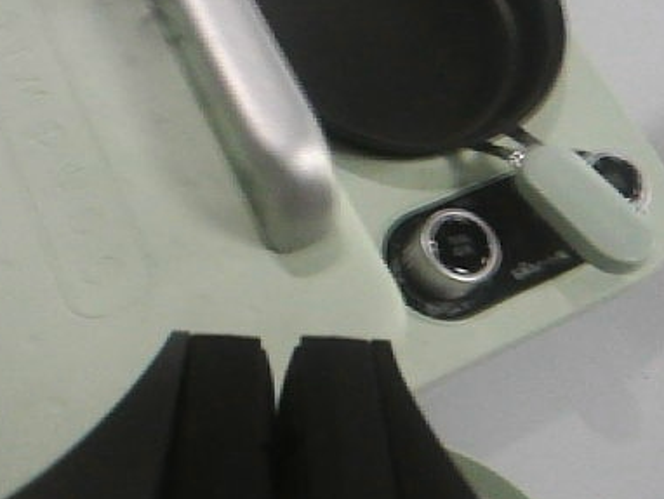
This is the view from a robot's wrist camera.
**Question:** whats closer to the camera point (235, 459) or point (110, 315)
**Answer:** point (235, 459)

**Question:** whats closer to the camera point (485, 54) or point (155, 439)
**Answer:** point (155, 439)

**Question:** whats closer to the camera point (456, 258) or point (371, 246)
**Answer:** point (371, 246)

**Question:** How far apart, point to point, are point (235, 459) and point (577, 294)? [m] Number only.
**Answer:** 0.311

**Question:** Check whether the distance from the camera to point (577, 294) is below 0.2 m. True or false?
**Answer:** false

